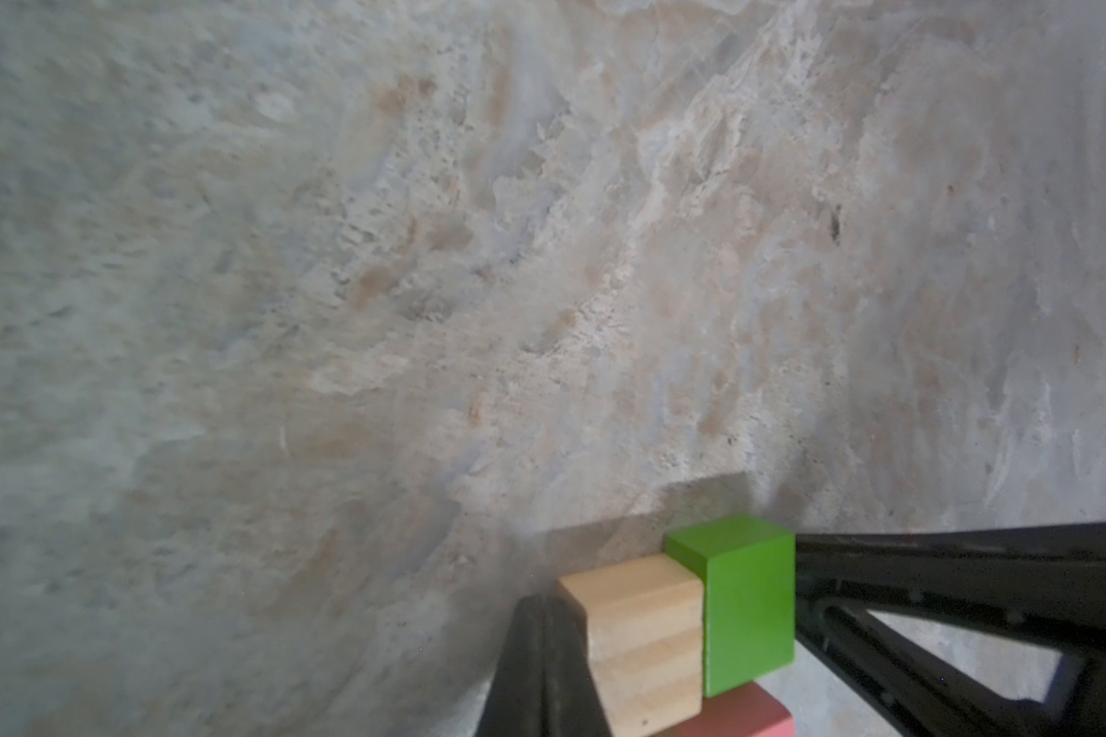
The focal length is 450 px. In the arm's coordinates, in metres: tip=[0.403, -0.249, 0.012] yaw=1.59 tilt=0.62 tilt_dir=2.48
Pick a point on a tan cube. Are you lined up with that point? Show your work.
Tan cube: at (640, 601)
Spot straight below the gripper: (522, 610)
Gap right in the picture ≈ 0.021 m
Gap up in the picture ≈ 0.004 m
Picture right, in the arm's axes = (cos(yaw), sin(yaw)) = (cos(1.59), sin(1.59)) = (-0.019, 1.000)
Picture up, in the arm's axes = (-sin(yaw), cos(yaw)) = (-1.000, -0.019)
Move = gap right × picture right + gap up × picture up = 0.021 × (-0.019, 1.000) + 0.004 × (-1.000, -0.019) = (-0.004, 0.021) m
Target = tip + move = (0.403, -0.249) + (-0.004, 0.021) = (0.399, -0.228) m
Length of the move = √((-0.004)² + 0.021²) = 0.021 m
Lined up (within 0.02 m)? 0.021 ≥ 0.02, so no
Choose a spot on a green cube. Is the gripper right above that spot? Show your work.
Green cube: at (738, 551)
Spot straight below the gripper: (522, 610)
Gap right in the picture ≈ 0.048 m
Gap up in the picture ≈ 0.009 m
Picture right, in the arm's axes = (cos(yaw), sin(yaw)) = (cos(1.59), sin(1.59)) = (-0.019, 1.000)
Picture up, in the arm's axes = (-sin(yaw), cos(yaw)) = (-1.000, -0.019)
Move = gap right × picture right + gap up × picture up = 0.048 × (-0.019, 1.000) + 0.009 × (-1.000, -0.019) = (-0.010, 0.048) m
Target = tip + move = (0.403, -0.249) + (-0.010, 0.048) = (0.393, -0.201) m
Length of the move = √((-0.010)² + 0.048²) = 0.049 m
Lined up (within 0.02 m)? 0.049 ≥ 0.02, so no
